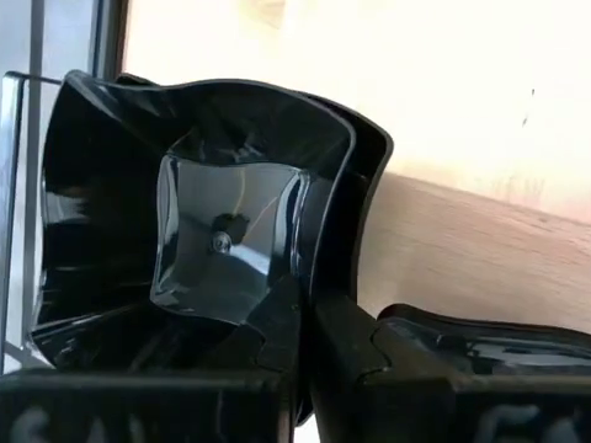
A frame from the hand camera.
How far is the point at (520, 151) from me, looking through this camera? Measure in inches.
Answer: 9.6
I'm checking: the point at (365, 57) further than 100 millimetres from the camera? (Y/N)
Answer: Y
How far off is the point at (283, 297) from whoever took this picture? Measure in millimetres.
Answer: 90
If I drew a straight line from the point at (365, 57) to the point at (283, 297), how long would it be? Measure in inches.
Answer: 8.7
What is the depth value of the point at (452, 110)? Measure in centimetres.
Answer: 25.3
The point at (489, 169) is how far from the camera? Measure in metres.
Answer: 0.250
